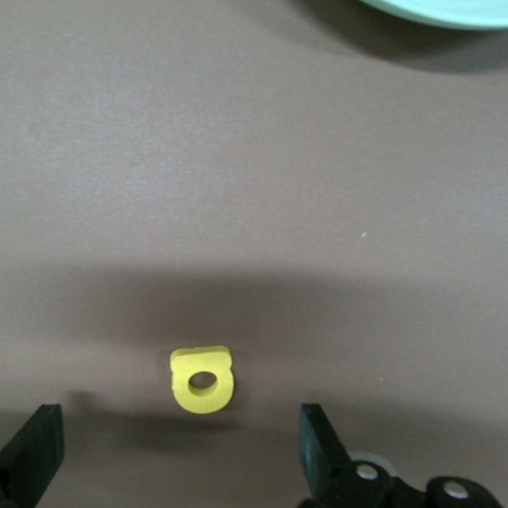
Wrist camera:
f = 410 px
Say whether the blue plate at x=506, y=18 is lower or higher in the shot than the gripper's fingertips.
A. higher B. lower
A. higher
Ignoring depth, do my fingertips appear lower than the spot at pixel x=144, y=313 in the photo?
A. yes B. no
A. yes
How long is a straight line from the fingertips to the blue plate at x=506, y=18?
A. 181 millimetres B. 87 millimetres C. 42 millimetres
A. 181 millimetres
